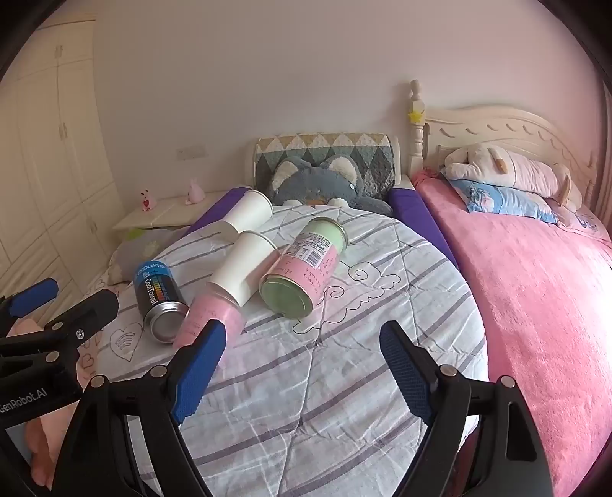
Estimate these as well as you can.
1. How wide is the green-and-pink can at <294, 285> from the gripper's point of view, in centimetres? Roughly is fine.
~6 centimetres
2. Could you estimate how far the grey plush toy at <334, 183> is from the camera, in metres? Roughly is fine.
~0.92 metres
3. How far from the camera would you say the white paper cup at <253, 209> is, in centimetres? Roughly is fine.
~41 centimetres
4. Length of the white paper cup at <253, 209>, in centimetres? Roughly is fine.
~11 centimetres
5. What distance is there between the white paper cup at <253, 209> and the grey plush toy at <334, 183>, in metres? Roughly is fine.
~0.60 metres
